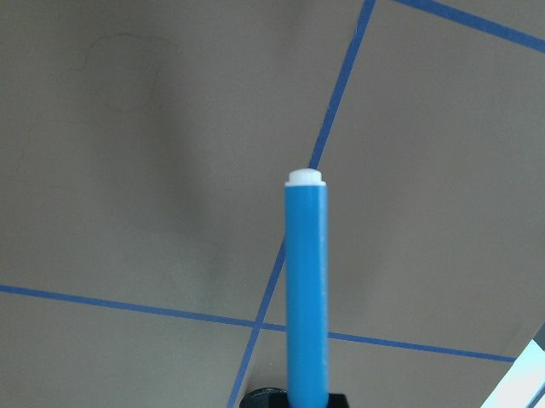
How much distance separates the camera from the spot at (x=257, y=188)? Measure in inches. 16 in.
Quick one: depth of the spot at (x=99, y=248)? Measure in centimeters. 43 cm.
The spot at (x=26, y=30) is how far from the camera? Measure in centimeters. 33 cm.
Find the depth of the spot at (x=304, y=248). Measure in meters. 0.14 m.
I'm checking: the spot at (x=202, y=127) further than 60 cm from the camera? No.
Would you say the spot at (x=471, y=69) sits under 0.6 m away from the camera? Yes.
